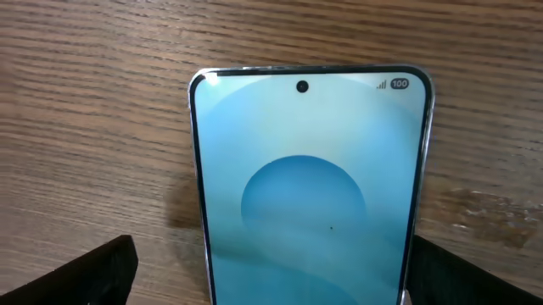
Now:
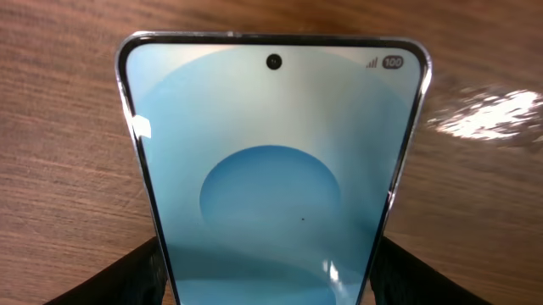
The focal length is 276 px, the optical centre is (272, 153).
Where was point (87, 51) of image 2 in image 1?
[122, 176]
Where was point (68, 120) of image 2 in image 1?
[109, 223]
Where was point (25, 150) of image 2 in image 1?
[81, 244]
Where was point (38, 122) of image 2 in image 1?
[90, 224]
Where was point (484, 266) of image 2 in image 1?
out of view
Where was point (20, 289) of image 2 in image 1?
out of view
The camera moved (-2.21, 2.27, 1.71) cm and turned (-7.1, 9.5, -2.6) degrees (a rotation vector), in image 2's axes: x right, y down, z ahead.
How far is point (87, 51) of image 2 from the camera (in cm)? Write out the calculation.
Match in image 1: (122, 176)
Lens distortion: small
Corrected for the turn = (122, 176) rotated by (7.1, -9.5, 2.6) degrees = (56, 134)
Disparity in y = 134 − 51 = 83 px
Pixels from centre = 134 − 153 = -19 px
Depth = (focal length × move down − pixels from centre × move ahead) / disparity = (276 × 2.27 − (-19) × 1.71) / 83 = (626.52 − (-32.49)) / 83 = 659.01 / 83 = 7.9 cm
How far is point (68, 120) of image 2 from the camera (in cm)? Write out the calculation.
Match in image 1: (109, 223)
Lens distortion: small
Corrected for the turn = (109, 223) rotated by (7.1, -9.5, 2.6) degrees = (42, 185)
Disparity in y = 185 − 120 = 65 px
Pixels from centre = 185 − 153 = 32 px
Depth = (focal length × move down − pixels from centre × move ahead) / disparity = (276 × 2.27 − 32 × 1.71) / 65 = (626.52 − 54.72) / 65 = 571.8 / 65 = 8.8 cm
